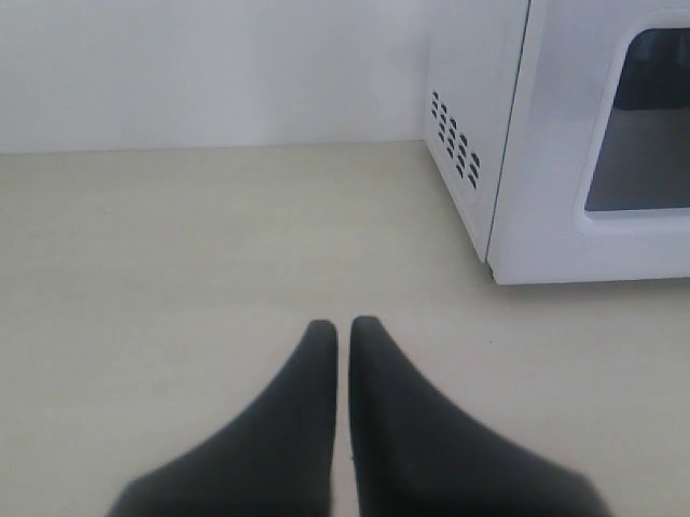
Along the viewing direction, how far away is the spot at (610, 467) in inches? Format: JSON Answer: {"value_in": 8.5}
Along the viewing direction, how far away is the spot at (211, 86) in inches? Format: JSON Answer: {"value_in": 19.1}
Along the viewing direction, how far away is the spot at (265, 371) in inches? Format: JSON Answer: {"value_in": 10.5}
